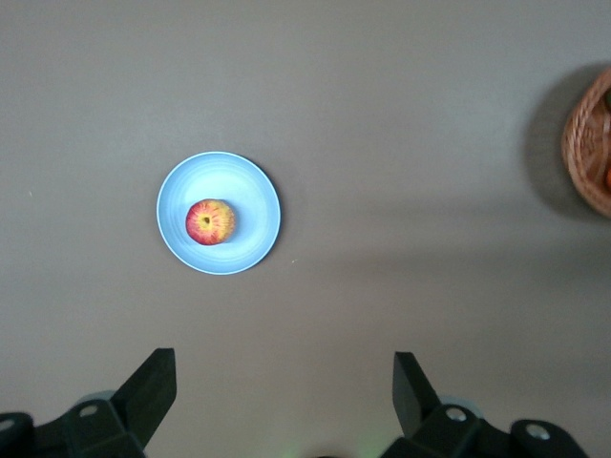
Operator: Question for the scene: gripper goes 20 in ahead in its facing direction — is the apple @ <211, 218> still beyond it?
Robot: no
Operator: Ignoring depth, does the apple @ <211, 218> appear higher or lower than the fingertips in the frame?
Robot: higher
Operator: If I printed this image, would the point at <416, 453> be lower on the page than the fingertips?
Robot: yes
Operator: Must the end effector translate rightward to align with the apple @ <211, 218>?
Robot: no
